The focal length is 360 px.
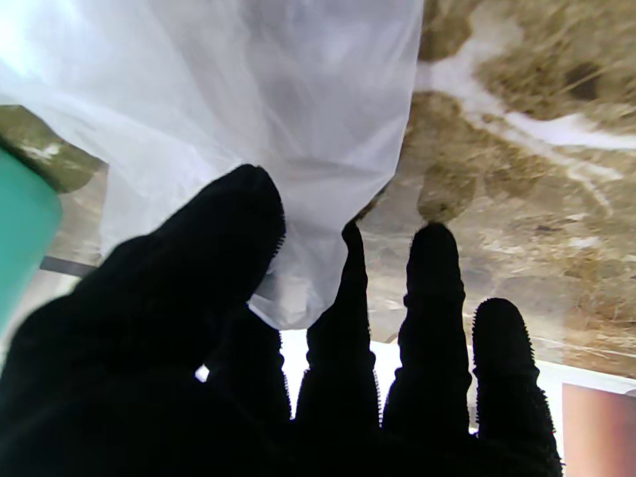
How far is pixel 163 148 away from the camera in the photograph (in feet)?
0.429

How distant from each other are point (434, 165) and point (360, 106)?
0.101 ft

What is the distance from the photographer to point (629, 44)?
0.071m

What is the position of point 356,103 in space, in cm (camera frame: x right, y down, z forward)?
(1.1, -3.7, 10.0)

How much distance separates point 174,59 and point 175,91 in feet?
0.036

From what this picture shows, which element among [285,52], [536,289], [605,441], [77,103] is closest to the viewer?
[285,52]

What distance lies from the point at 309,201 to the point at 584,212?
89 mm

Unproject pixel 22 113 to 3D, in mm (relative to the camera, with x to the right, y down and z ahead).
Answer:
(-118, -50, 146)

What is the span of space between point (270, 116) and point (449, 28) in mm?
54

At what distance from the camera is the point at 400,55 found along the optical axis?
0.086 meters

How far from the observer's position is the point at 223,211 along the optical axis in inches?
2.95

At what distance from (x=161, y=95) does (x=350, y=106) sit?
5.8 centimetres

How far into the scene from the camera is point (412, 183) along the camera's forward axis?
4.87 inches

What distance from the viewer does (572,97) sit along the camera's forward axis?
8.2 centimetres

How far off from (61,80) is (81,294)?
8.9cm

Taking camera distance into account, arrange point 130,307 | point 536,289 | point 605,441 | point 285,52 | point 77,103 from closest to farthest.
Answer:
point 130,307
point 285,52
point 77,103
point 536,289
point 605,441

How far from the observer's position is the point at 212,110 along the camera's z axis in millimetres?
112

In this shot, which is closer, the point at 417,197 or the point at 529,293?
the point at 417,197

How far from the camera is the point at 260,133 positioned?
11.3cm

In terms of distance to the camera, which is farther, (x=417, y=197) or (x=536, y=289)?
(x=536, y=289)

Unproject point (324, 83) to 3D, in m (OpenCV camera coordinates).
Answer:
(0.002, -0.042, 0.098)

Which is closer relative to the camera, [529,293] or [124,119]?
[124,119]

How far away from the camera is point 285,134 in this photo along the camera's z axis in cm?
11.1
